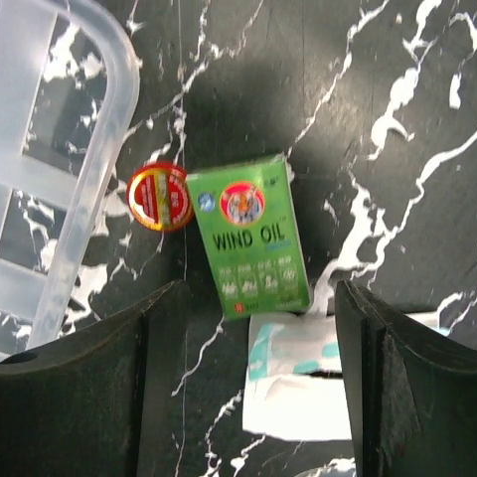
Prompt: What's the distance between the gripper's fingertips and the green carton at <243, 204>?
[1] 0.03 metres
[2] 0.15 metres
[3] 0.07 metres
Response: [1]

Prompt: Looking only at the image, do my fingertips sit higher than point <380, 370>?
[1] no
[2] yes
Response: [2]

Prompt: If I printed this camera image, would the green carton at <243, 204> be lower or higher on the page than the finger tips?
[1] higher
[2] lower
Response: [1]

